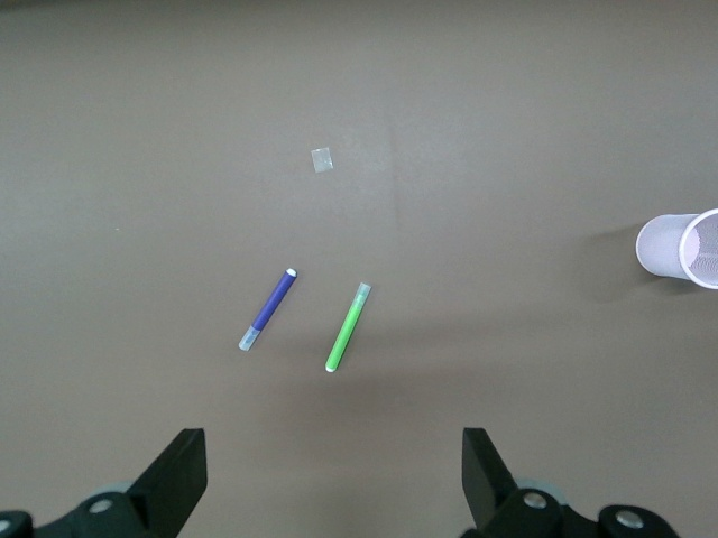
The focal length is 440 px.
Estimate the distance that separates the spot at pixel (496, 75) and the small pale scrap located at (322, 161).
approx. 250 mm
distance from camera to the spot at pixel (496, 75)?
approx. 556 mm
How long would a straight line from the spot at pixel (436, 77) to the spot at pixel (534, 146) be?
approx. 155 mm
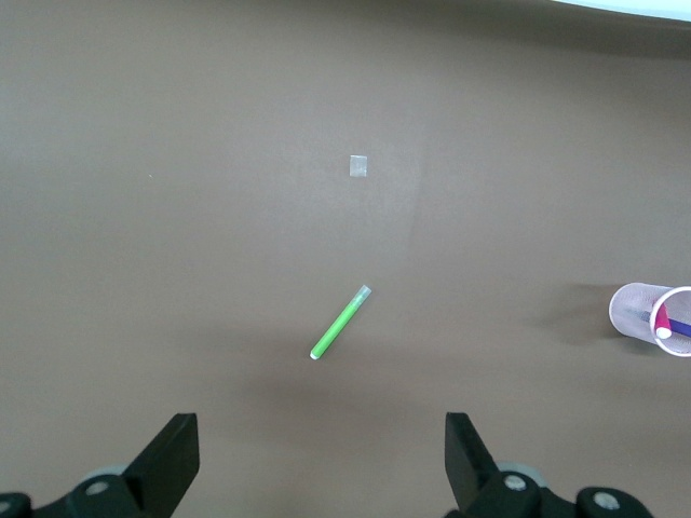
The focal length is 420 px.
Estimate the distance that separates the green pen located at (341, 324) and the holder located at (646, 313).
approx. 407 mm
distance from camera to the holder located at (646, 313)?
approx. 543 mm
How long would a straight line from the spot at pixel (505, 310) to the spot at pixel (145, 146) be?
approx. 578 mm
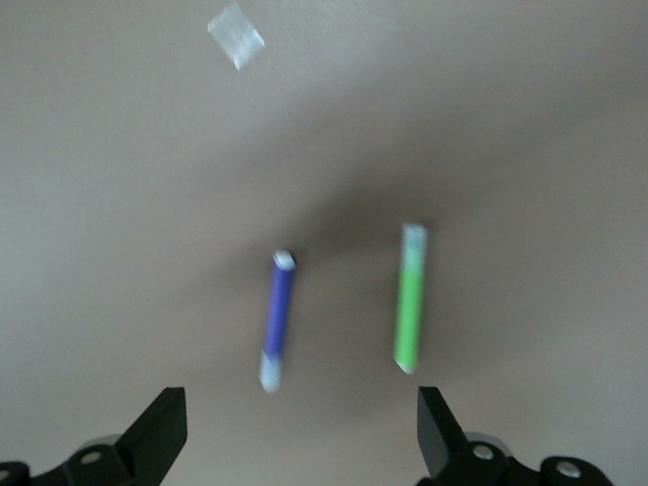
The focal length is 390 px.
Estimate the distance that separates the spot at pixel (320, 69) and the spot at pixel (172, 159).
approx. 120 mm
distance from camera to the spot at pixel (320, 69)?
approx. 252 mm
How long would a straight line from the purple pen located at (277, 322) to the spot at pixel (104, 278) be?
approx. 145 mm
